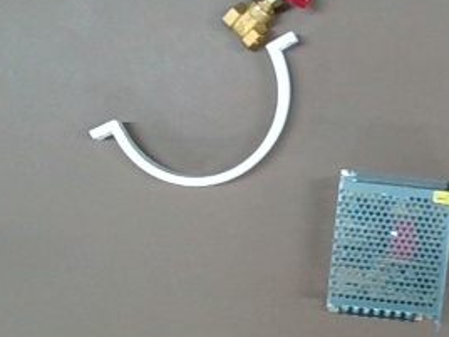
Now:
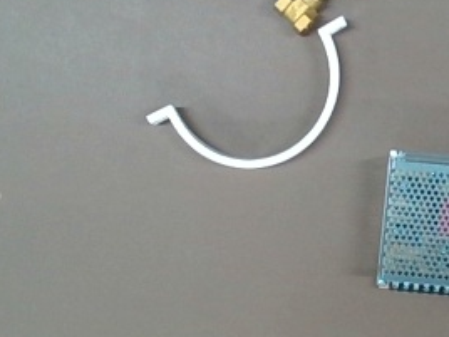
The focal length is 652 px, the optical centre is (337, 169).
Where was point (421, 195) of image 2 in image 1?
[370, 216]
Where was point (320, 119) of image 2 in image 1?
[269, 137]
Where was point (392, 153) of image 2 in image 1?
[343, 172]
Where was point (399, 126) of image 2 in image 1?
[350, 145]
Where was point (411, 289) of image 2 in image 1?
[361, 313]
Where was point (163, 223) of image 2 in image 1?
[107, 241]
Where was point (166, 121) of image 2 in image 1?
[110, 137]
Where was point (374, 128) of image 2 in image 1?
[324, 146]
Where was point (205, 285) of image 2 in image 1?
[150, 306]
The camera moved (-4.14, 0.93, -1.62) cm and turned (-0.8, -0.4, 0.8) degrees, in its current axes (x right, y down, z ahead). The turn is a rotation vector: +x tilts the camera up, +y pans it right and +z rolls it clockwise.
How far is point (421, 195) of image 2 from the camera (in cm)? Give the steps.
In image 1: (370, 216)
Lens distortion: small
With the camera's turn undone = (370, 216) rotated by (0.8, 0.4, -0.8) degrees = (375, 206)
Disparity in x = 375 - 421 = -46 px
Pixels from centre = 375 - 337 = 38 px
Depth = (focal length * move right - pixels from centre * move ahead) / disparity = (652 * (-4.14) - 38 * (-1.62)) / (-46) = (-2699.28 - (-61.56)) / (-46) = -2637.72 / (-46) = 57.3 cm
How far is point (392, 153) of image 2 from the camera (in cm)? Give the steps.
In image 1: (343, 172)
Lens distortion: small
With the camera's turn undone = (343, 172) rotated by (0.8, 0.4, -0.8) degrees = (348, 163)
Disparity in x = 348 - 392 = -44 px
Pixels from centre = 348 - 337 = 11 px
Depth = (focal length * move right - pixels from centre * move ahead) / disparity = (652 * (-4.14) - 11 * (-1.62)) / (-44) = (-2699.28 - (-17.82)) / (-44) = -2681.46 / (-44) = 60.9 cm
